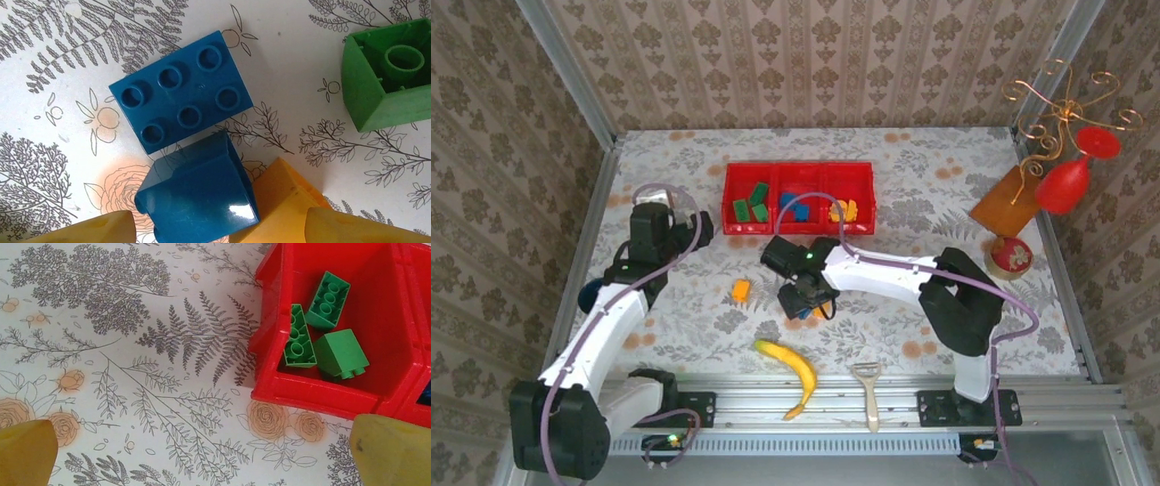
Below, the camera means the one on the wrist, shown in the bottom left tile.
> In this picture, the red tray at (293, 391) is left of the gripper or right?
right
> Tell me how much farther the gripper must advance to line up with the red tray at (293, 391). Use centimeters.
12.4cm
